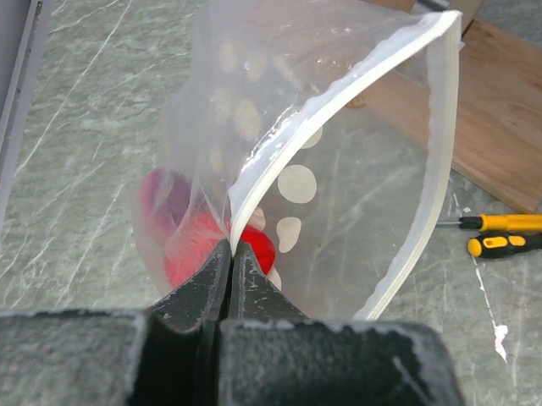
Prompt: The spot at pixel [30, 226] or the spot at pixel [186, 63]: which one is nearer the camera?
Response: Depth-wise, of the spot at pixel [30, 226] and the spot at pixel [186, 63], the nearer is the spot at pixel [30, 226].

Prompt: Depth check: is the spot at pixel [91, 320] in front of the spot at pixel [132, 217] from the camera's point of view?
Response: Yes.

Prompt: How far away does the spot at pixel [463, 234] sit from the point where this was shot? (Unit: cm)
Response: The spot at pixel [463, 234] lies at roughly 39.6 centimeters from the camera.

